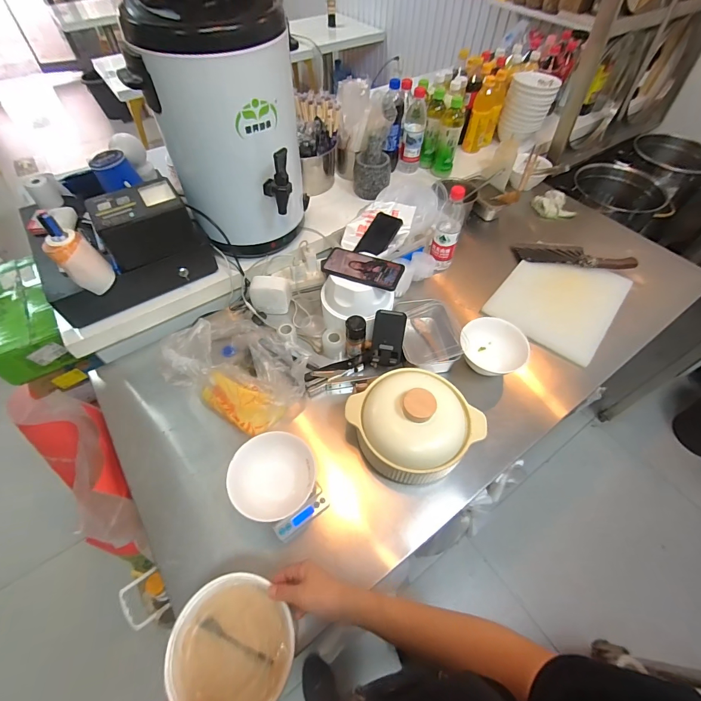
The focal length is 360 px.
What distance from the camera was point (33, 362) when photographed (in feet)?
2.947

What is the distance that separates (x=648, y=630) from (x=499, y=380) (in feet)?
4.206

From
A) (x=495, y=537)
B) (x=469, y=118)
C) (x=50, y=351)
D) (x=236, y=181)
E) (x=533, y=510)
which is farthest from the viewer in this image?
(x=533, y=510)

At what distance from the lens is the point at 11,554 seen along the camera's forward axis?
4.802 feet

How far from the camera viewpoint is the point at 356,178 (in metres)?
1.039

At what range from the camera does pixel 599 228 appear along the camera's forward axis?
117.7 cm

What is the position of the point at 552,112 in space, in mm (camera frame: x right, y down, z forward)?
(786, -928, 1396)

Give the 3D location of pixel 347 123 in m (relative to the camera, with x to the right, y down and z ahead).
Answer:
(-0.008, -0.661, 1.043)

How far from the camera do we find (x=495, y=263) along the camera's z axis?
3.945 ft

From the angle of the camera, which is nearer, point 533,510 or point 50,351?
point 50,351

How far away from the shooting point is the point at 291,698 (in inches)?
42.55

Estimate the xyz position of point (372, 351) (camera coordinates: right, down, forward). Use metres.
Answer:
(0.051, 0.003, 0.815)

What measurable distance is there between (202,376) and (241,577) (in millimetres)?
326

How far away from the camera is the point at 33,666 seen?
120.9 centimetres

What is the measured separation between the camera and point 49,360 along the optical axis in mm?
925

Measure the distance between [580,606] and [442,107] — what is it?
5.953 ft

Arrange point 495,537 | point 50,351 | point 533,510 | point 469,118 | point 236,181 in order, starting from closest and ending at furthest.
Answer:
point 236,181
point 50,351
point 469,118
point 495,537
point 533,510

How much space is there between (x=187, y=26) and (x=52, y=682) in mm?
1896

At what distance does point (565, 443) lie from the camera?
60.71 inches

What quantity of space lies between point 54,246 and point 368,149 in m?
0.780

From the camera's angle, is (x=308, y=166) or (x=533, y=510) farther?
(x=533, y=510)

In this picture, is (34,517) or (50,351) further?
(34,517)

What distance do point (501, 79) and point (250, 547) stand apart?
56.71 inches
